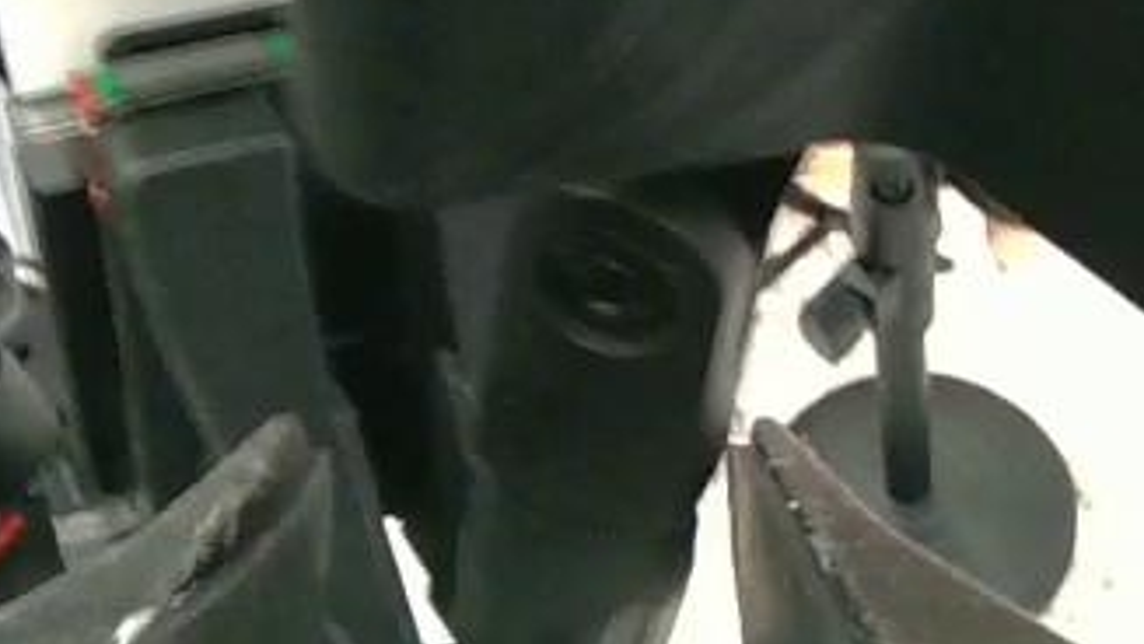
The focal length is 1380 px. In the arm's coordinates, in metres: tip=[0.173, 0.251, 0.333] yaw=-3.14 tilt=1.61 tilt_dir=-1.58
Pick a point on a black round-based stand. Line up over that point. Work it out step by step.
Black round-based stand: at (995, 512)
Where the gripper would land: (544, 449)
Offset right in the image ≈ 0.082 m
Offset up in the image ≈ 0.166 m, after correcting for the viewing angle (in raw pixels, the point is below the landing spot)
Image right, in the arm's axes = (cos(yaw), sin(yaw)) = (cos(-3.14), sin(-3.14)) = (-1.000, -0.002)
Image up, in the arm's axes = (-sin(yaw), cos(yaw)) = (0.002, -1.000)
Move = offset right · image right + offset up · image up = 0.082 · (-1.000, -0.002) + 0.166 · (0.002, -1.000) = (-0.082, -0.166) m
Goal = tip + move = (0.173, 0.251) + (-0.082, -0.166) = (0.091, 0.085) m
Length of the move = √((-0.082)² + (-0.166)²) = 0.185 m
Already lined up (within 0.02 m)? 0.185 ≥ 0.02, so no
